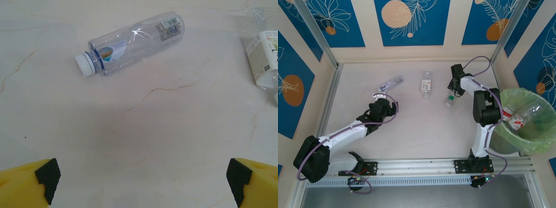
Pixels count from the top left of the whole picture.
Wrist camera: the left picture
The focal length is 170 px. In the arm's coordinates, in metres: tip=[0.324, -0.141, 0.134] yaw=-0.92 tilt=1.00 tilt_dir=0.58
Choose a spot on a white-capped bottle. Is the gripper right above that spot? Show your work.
White-capped bottle: at (130, 43)
Where the gripper would land: (131, 187)
Error right in the picture ≈ -0.007 m
Error up in the picture ≈ 0.185 m
Picture right, in the arm's axes = (cos(yaw), sin(yaw)) = (cos(-0.92), sin(-0.92)) = (0.606, -0.796)
Picture up, in the arm's axes = (-sin(yaw), cos(yaw)) = (0.796, 0.606)
Move = error right × picture right + error up × picture up = -0.007 × (0.606, -0.796) + 0.185 × (0.796, 0.606) = (0.143, 0.118) m
Goal = tip + move = (0.324, -0.141) + (0.143, 0.118) = (0.467, -0.023) m
Distance to move = √(0.143² + 0.118²) = 0.185 m
Lined up (within 0.02 m)? 0.185 ≥ 0.02, so no
